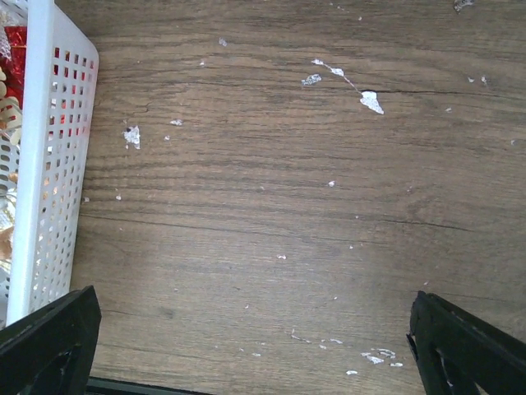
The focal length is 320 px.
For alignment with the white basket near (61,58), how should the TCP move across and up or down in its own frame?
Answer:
left by 13.3 cm and up by 6.6 cm
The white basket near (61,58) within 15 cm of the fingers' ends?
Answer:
no
